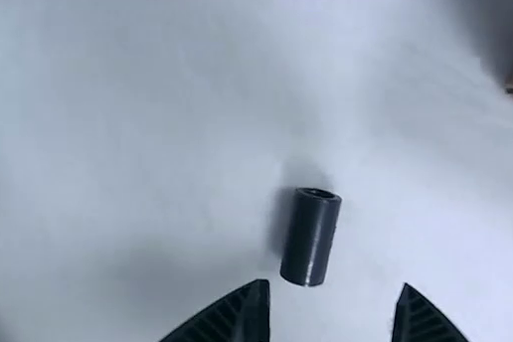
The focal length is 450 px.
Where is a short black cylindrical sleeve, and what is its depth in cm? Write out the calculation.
Pixel: (310, 237)
Edges: (299, 286), (319, 189)
Apparent size = sqrt((319 - 299)^2 + (286 - 189)^2) = 99 px
Real size ≈ 3.6 cm
Distance = focal length * real size / apparent size = 450 * 3.6 / 99 = 16.4 cm
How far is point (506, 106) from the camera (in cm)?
15.5
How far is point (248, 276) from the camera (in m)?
0.181
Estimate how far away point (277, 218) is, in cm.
17.3
